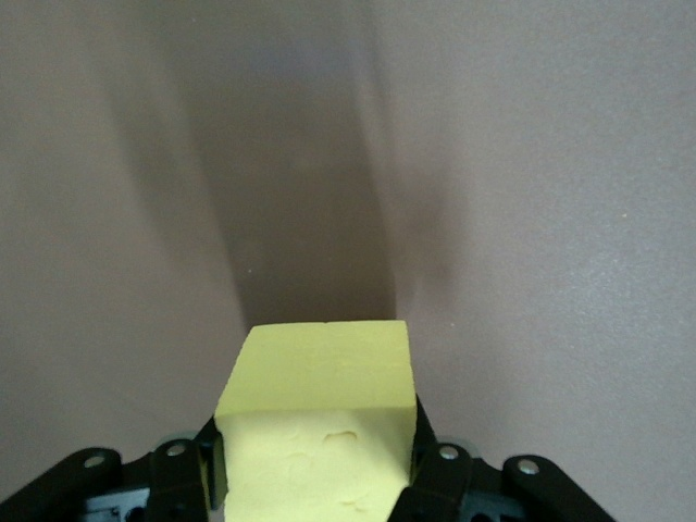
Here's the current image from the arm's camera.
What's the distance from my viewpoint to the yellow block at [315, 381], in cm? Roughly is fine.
13cm
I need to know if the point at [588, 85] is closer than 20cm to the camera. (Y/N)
Y
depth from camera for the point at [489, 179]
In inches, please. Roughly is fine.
6in
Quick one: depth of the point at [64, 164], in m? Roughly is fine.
0.21m
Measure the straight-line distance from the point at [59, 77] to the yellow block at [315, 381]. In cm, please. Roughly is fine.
18cm
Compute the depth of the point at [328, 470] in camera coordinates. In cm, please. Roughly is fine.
12cm
